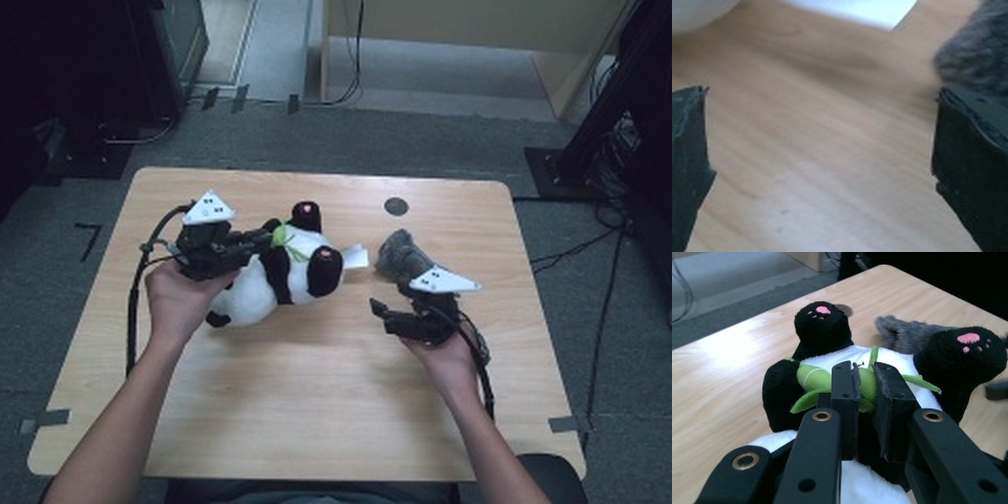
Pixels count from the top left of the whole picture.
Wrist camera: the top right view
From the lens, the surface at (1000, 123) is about 80 millimeters away.
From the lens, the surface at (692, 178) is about 80 millimeters away.
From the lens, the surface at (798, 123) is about 203 millimeters away.
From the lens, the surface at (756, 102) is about 210 millimeters away.
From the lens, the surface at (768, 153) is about 193 millimeters away.
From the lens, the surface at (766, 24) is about 244 millimeters away.
